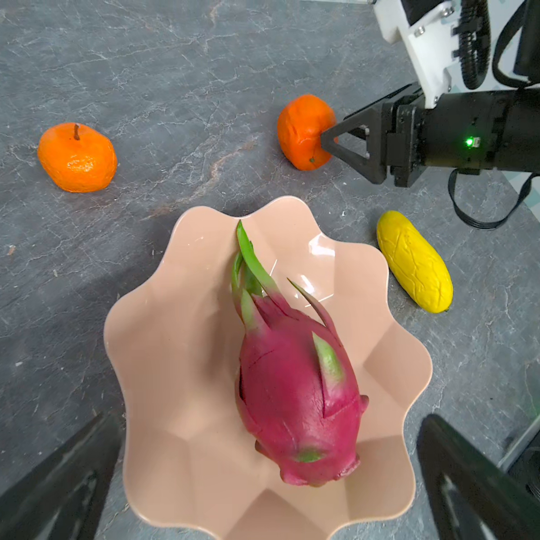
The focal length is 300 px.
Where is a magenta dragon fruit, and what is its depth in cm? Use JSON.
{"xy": [301, 403], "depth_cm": 18.7}
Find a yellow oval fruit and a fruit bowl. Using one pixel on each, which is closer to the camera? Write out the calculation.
Yellow oval fruit: pixel (418, 267), depth ≈ 33.8 cm
Fruit bowl: pixel (199, 480), depth ≈ 19.9 cm
Comparison: 19.9 < 33.8
Closer to the camera: fruit bowl
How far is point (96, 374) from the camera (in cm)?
24.0
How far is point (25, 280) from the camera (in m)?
0.250
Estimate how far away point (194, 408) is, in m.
0.234
